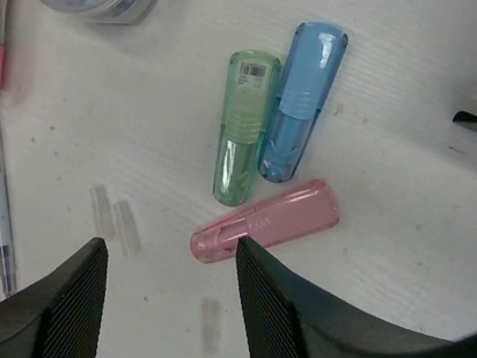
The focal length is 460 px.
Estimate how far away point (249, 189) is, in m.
0.256
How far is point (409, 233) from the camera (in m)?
0.244
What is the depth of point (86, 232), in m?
0.292
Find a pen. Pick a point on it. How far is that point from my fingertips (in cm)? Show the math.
Where the fingertips would meet: pixel (171, 237), depth ≈ 14.9 cm
Pen: pixel (320, 42), depth ≈ 22.7 cm
Forward = object depth − fingertip depth = 22.7 − 14.9 = 7.8 cm
Right of the fingertips ≈ 7.4 cm
Down from the fingertips ≈ -8.8 cm
Distance = √(forward² + right² + down²) = √(7.8² + 7.4² + (-8.8)²) = 13.9 cm
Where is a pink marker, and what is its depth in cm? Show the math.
Pixel: (307, 210)
Opposite edges: (191, 247), (335, 199)
Size in the image = √((335 − 191)² + (247 − 199)²) = 152 px
True size ≈ 8.4 cm
Distance = focal length × true size ÷ size in the image = 460 × 8.4 ÷ 152 = 25.4 cm
